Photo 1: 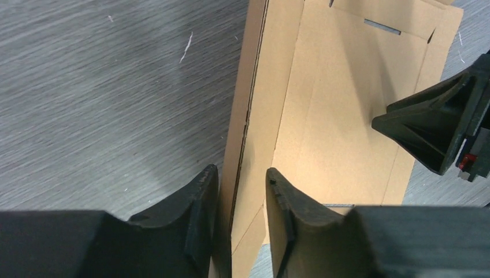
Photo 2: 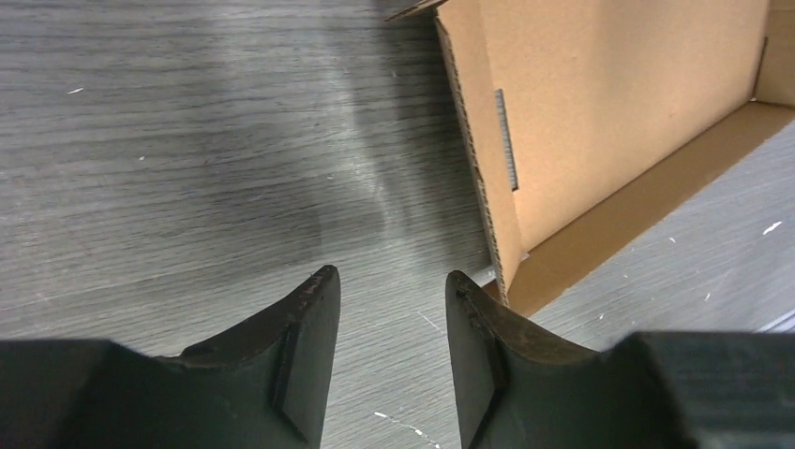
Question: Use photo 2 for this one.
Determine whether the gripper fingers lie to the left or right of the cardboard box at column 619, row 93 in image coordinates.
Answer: Left.

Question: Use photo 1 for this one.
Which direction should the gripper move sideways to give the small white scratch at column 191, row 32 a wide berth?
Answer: Right.

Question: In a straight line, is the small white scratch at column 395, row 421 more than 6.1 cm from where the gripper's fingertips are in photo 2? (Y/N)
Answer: Y.

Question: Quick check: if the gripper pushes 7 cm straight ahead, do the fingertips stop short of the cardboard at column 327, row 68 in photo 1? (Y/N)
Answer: Y.

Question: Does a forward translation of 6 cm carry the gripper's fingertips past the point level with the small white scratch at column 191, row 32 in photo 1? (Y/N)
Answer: N.

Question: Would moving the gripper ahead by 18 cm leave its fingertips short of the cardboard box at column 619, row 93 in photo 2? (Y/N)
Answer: N.

